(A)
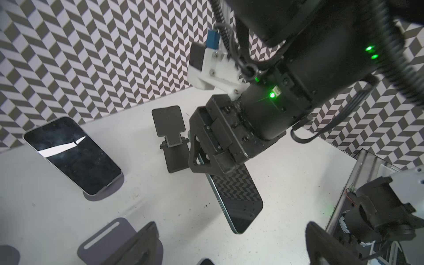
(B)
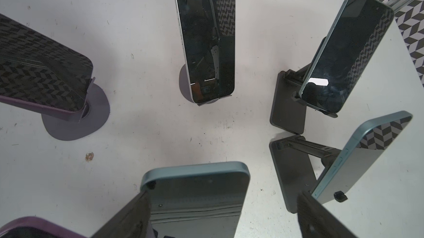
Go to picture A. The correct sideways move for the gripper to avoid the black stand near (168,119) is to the right.
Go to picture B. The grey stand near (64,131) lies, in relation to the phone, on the left side of it in the image.
